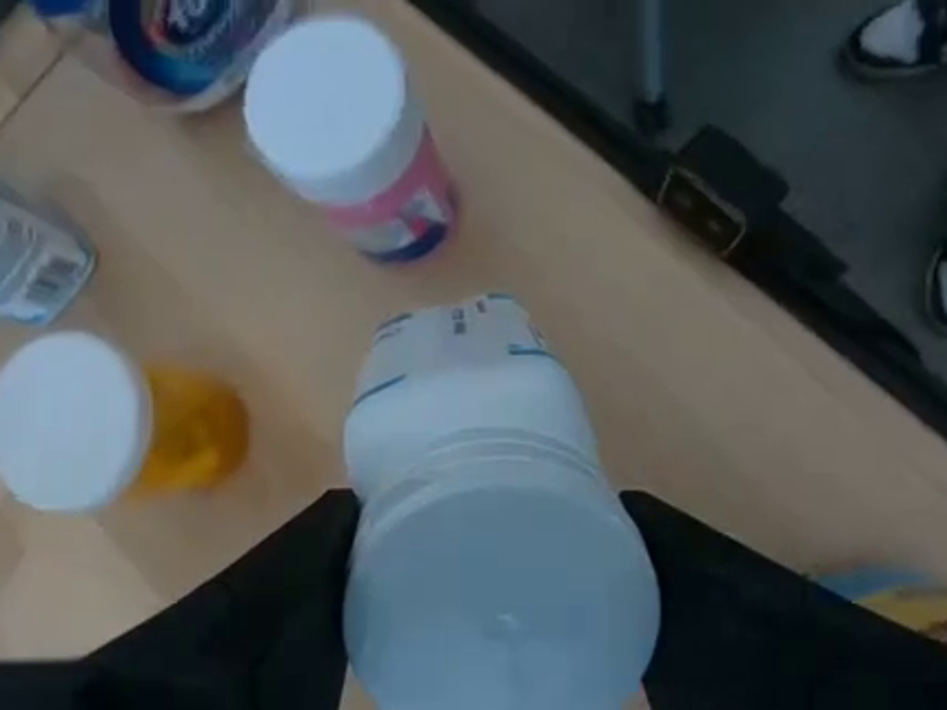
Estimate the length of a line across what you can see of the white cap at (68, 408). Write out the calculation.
Physical size ≈ 4.4 cm
Edge pixels: (68, 333), (68, 511)
Apparent size = 511 − 333 = 178 px
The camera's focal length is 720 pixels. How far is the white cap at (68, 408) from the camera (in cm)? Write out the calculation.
Depth = focal length × physical size ÷ apparent size = 720 × 4.4 ÷ 178 = 17.8 cm
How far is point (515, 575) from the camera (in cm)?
8.2
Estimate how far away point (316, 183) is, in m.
0.16
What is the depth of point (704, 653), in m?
0.08
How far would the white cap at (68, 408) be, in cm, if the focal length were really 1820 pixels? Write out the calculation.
Depth = focal length × physical size ÷ apparent size = 1820 × 4.4 ÷ 178 = 45.0 cm
